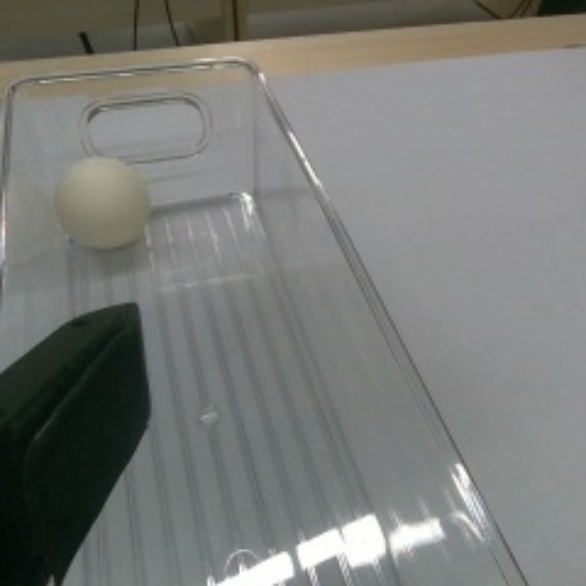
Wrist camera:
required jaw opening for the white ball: 3.8 cm
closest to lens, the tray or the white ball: the tray
